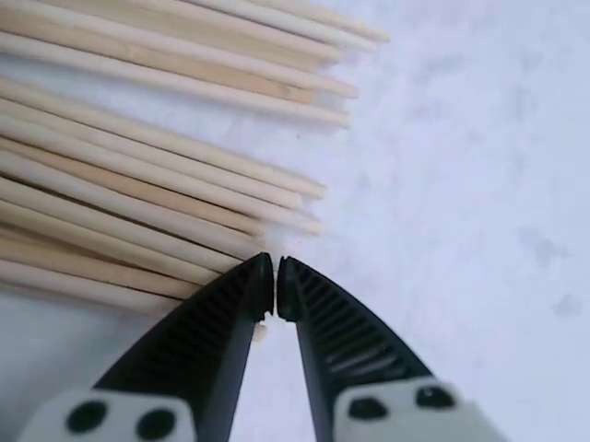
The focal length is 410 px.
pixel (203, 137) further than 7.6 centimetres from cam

yes

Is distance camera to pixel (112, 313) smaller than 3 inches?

no

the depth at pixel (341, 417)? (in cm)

7.6 centimetres.

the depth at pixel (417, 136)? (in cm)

Depth: 18.3 centimetres.

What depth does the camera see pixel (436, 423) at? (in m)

The camera is 0.075 metres from pixel (436, 423).

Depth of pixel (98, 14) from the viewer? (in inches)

I'd estimate 5.8 inches.

